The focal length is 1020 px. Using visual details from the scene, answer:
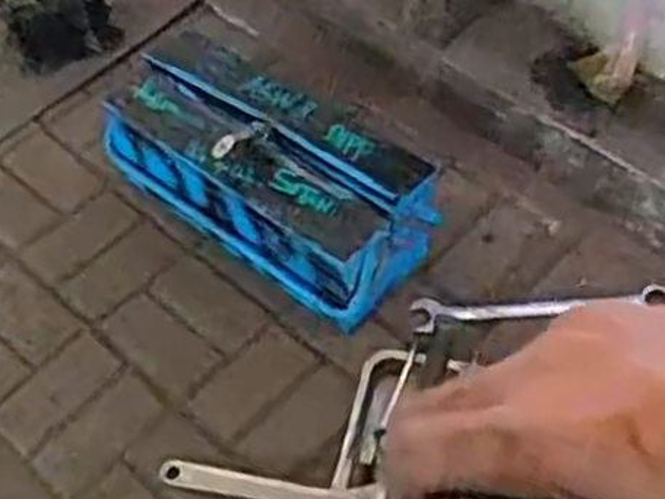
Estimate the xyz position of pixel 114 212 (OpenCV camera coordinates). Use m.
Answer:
(-0.380, -0.064, 1.766)

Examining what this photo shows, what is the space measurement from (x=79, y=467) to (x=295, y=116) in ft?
2.110

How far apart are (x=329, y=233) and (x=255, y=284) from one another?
202 millimetres

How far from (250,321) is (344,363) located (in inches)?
6.51

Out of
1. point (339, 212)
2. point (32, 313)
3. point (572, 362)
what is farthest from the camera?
point (32, 313)

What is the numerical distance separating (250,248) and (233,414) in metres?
0.264

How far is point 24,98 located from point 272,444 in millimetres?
988

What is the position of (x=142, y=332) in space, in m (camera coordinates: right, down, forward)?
(-0.305, 0.134, 1.624)

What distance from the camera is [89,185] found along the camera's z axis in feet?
5.957

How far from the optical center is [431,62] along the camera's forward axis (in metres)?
1.816

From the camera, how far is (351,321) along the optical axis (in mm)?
1548

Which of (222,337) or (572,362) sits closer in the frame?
(572,362)

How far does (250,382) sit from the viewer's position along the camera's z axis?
1548mm

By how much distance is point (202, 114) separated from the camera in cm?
163.3

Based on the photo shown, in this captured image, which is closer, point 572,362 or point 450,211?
point 572,362

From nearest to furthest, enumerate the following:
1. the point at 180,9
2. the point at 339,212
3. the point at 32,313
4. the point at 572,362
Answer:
1. the point at 572,362
2. the point at 339,212
3. the point at 32,313
4. the point at 180,9

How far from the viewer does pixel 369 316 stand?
1547 millimetres

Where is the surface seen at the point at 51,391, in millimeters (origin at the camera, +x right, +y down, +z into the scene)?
(-439, 222, 1579)

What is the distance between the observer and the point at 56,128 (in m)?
1.959

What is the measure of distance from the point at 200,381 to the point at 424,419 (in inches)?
52.62

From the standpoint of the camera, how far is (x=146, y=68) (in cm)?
169.1

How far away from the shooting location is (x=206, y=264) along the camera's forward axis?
5.541ft
